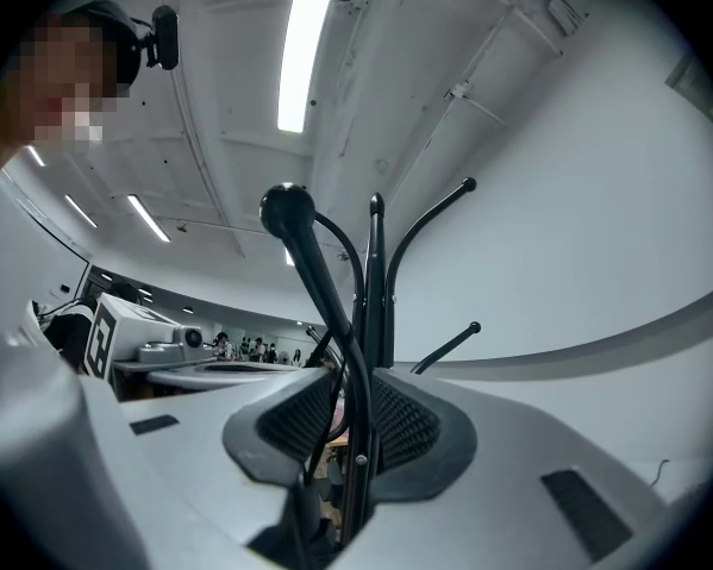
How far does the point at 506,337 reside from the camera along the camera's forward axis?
80.3 centimetres

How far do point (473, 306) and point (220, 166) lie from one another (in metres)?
3.137

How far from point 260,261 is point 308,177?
2500 millimetres

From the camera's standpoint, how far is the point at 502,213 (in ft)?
3.018

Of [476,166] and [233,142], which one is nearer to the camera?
[476,166]

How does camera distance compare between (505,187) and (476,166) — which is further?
(476,166)

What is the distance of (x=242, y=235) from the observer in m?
3.049

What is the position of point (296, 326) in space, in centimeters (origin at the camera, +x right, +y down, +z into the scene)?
(-150.8, 106.0, 438.1)

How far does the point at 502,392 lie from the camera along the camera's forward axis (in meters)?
0.820

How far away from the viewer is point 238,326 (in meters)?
3.982

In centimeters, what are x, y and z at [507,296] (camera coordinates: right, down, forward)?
(85.3, 6.9, 84.4)

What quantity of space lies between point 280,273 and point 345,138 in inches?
121.00

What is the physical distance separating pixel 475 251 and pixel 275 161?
227.2 cm

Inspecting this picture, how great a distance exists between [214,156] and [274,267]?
2518 mm

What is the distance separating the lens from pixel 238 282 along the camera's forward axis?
349.7 cm

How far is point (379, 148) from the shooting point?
1520 mm

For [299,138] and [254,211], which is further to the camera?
[254,211]

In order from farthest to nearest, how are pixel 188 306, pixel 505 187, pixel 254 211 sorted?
pixel 188 306
pixel 254 211
pixel 505 187

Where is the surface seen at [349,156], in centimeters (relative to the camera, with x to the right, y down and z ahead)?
(-7.2, -133.6, 163.4)

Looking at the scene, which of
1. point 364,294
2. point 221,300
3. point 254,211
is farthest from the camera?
point 221,300

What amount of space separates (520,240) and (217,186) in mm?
3410

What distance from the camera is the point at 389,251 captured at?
2.725 meters

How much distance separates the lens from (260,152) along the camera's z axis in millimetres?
1659
